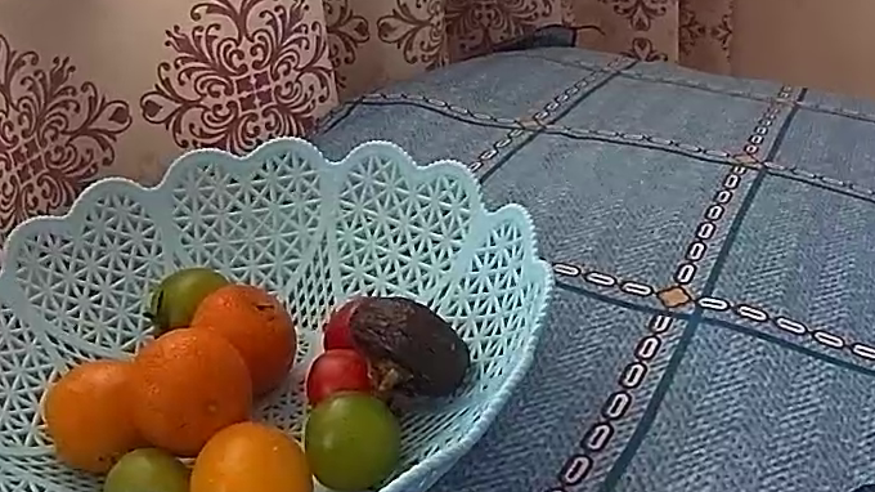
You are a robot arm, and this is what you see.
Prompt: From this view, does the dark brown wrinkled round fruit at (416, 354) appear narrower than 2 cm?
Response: no

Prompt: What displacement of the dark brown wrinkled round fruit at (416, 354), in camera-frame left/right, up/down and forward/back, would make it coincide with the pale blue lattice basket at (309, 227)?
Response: left: 5.6 cm; up: 4.3 cm; forward: 9.1 cm

